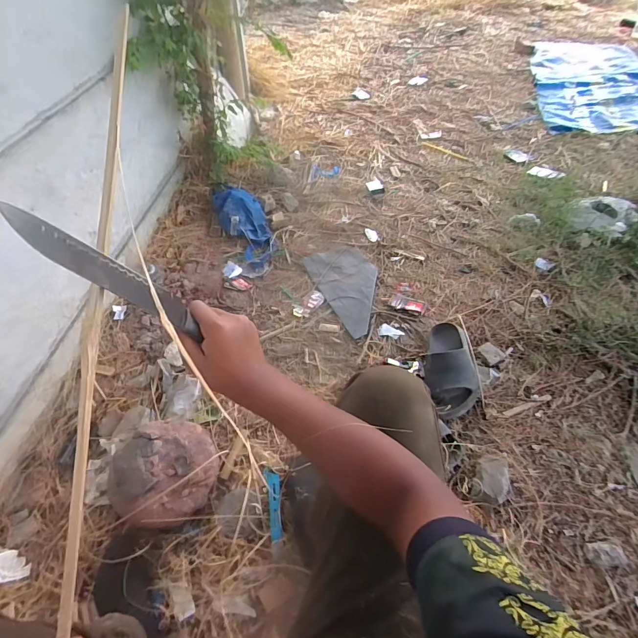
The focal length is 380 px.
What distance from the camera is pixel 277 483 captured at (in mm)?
830

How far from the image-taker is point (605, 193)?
126.1 cm

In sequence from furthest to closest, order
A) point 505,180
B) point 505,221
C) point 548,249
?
point 505,180 → point 505,221 → point 548,249

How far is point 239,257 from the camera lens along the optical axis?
136.4cm

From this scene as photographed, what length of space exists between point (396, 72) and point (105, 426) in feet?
7.567

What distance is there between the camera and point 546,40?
2.115 m

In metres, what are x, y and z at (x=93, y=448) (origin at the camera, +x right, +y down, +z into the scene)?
(-0.541, 0.312, 0.915)

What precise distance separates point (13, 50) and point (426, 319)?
3.798 feet

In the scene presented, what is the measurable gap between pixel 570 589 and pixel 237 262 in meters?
1.209

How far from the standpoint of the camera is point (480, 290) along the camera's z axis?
3.712 ft

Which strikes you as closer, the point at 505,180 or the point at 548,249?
the point at 548,249

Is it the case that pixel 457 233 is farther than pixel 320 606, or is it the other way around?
pixel 457 233

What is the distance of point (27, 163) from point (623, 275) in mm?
1522

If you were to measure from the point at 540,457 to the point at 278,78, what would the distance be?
234.9 centimetres

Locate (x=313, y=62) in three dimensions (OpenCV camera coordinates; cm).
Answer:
(-3.3, -162.4, 241.6)

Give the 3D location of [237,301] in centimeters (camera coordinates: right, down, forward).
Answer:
(-26.4, -5.8, 123.0)

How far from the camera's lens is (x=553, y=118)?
1.677 metres

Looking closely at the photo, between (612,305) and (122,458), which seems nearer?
(122,458)

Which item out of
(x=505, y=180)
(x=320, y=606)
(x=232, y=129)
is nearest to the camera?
(x=320, y=606)

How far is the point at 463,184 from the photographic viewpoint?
149.4cm

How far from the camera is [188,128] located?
1525 millimetres

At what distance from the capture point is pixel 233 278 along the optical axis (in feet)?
4.179

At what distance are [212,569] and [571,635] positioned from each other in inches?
27.16
